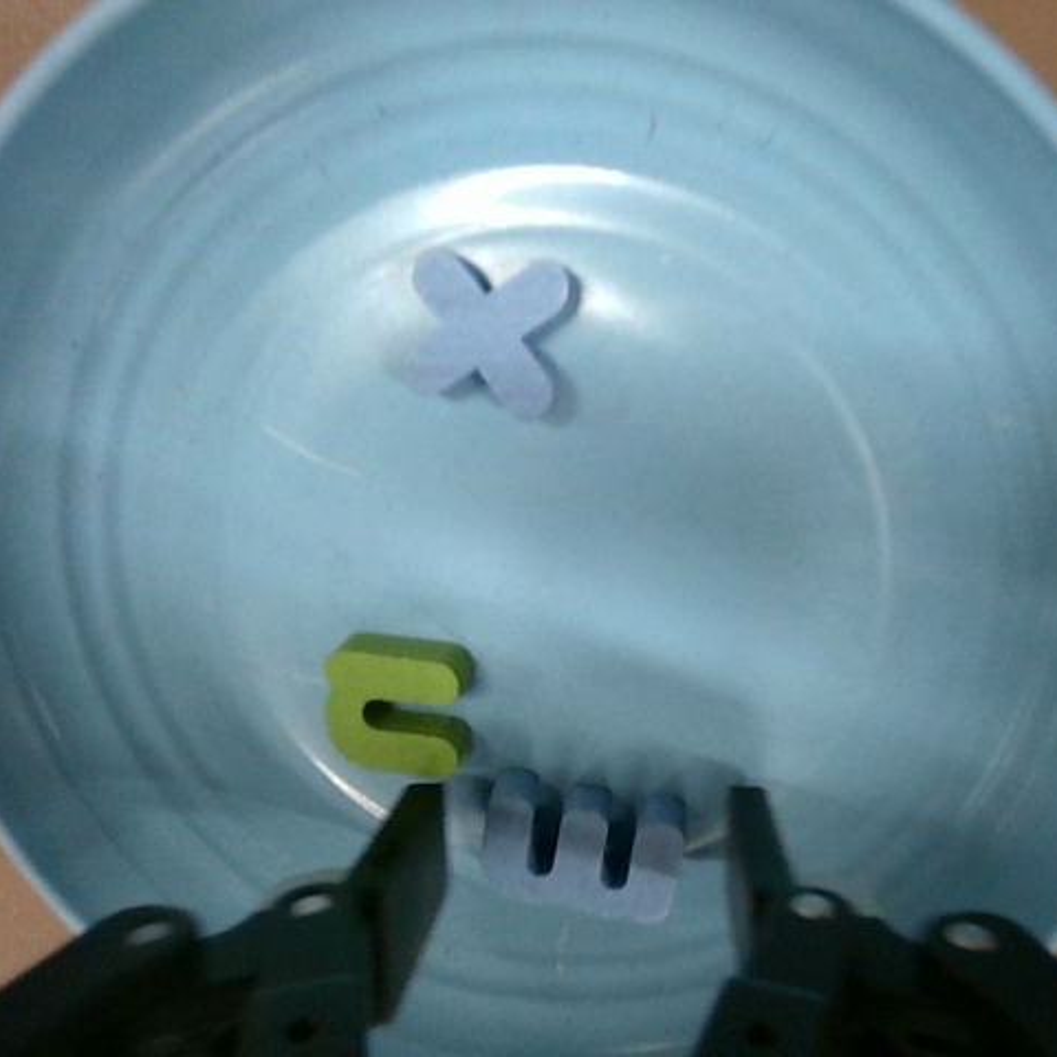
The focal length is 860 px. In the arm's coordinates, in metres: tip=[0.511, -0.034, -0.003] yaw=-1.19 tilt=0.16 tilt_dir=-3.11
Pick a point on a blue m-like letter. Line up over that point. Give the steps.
Blue m-like letter: at (584, 848)
Going straight down, the gripper lands at: (583, 860)
Error right in the image ~ 0.001 m
Error up in the image ~ 0.007 m
Image right, in the arm's axes = (cos(yaw), sin(yaw)) = (cos(-1.19), sin(-1.19)) = (0.372, -0.928)
Image up, in the arm's axes = (-sin(yaw), cos(yaw)) = (0.928, 0.372)
Move = error right * image right + error up * image up = 0.001 * (0.372, -0.928) + 0.007 * (0.928, 0.372) = (0.007, 0.002) m
New position = tip + move = (0.511, -0.034) + (0.007, 0.002) = (0.518, -0.032) m
Distance to move = sqrt(0.007**2 + 0.002**2) = 0.007 m
Lined up before moving (within 0.02 m)? 0.007 < 0.02, so yes
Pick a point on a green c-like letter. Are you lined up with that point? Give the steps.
Green c-like letter: at (353, 718)
Going straight down, the gripper lands at: (583, 860)
Error right in the image ~ -0.038 m
Error up in the image ~ 0.034 m
Image right, in the arm's axes = (cos(yaw), sin(yaw)) = (cos(-1.19), sin(-1.19)) = (0.372, -0.928)
Image up, in the arm's axes = (-sin(yaw), cos(yaw)) = (0.928, 0.372)
Move = error right * image right + error up * image up = -0.038 * (0.372, -0.928) + 0.034 * (0.928, 0.372) = (0.017, 0.048) m
New position = tip + move = (0.511, -0.034) + (0.017, 0.048) = (0.528, 0.014) m
Distance to move = sqrt(0.017**2 + 0.048**2) = 0.051 m
Lined up (within 0.02 m)? 0.051 >= 0.02, so no
